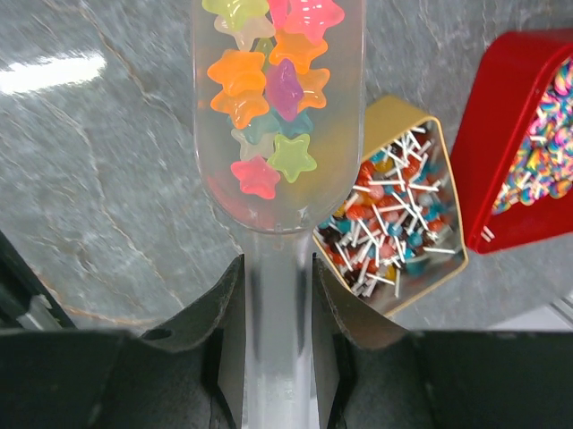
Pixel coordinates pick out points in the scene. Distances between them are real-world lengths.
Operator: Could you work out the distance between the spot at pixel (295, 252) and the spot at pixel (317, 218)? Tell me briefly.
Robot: My estimate is 1.5 centimetres.
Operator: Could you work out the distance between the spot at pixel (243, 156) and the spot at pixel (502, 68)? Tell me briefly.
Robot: My estimate is 24.2 centimetres.
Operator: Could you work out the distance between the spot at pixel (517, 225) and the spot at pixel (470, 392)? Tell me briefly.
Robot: My estimate is 40.2 centimetres.
